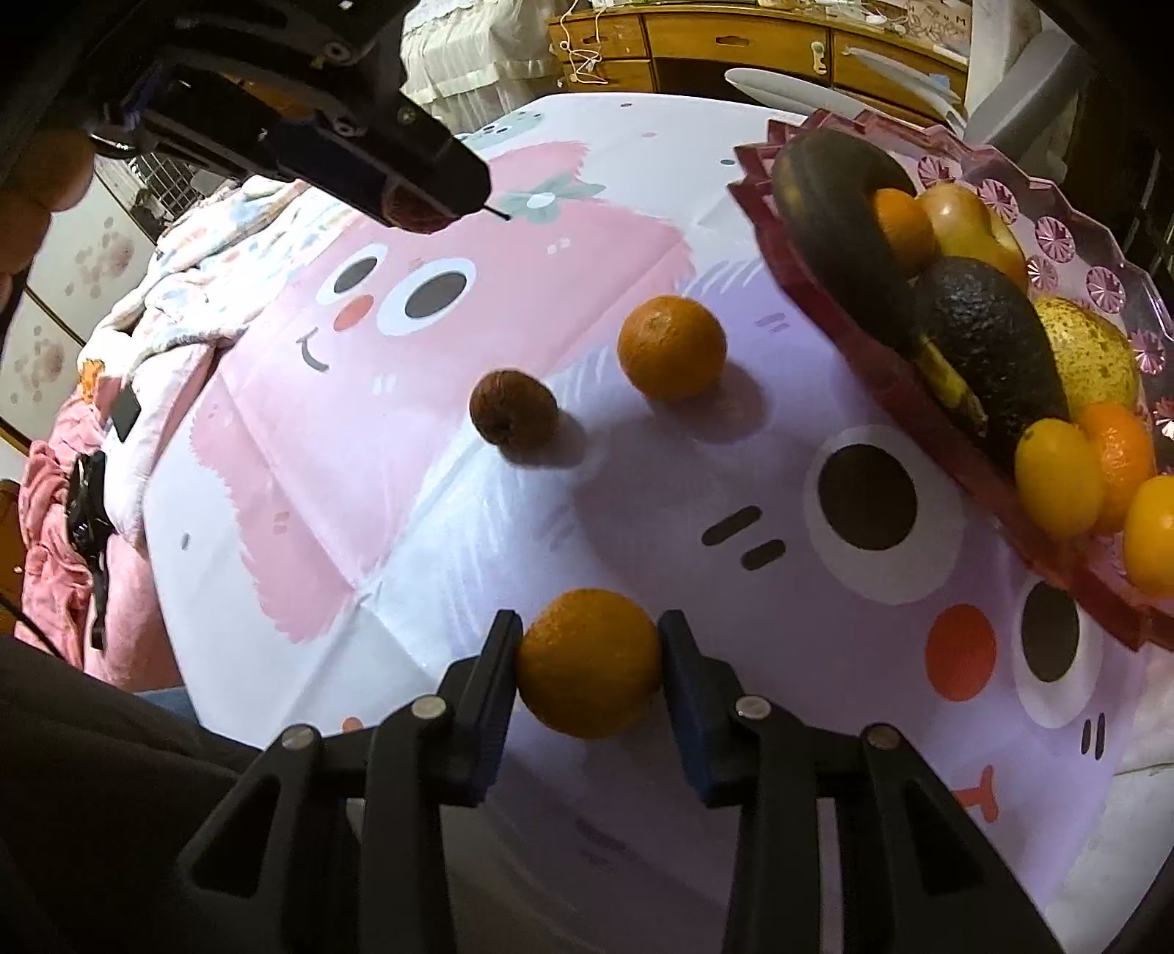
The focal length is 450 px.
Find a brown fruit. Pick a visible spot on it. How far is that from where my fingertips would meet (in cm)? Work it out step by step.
Where the fingertips would meet: at (592, 629), depth ≈ 12.9 cm
Brown fruit: at (515, 418), depth ≈ 15.6 cm
Ahead = object depth - fingertip depth = 15.6 - 12.9 = 2.7 cm
Right of the fingertips ≈ -2.7 cm
Down from the fingertips ≈ -6.7 cm
Distance = sqrt(ahead^2 + right^2 + down^2) = sqrt(2.7^2 + (-2.7)^2 + (-6.7)^2) = 7.7 cm
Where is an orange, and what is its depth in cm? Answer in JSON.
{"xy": [587, 665], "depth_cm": 9.8}
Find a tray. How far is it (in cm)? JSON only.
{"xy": [761, 210], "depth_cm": 10.7}
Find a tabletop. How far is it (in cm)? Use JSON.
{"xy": [515, 552], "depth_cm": 15.8}
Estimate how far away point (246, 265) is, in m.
0.723
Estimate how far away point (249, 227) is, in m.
0.799
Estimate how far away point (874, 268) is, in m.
0.089
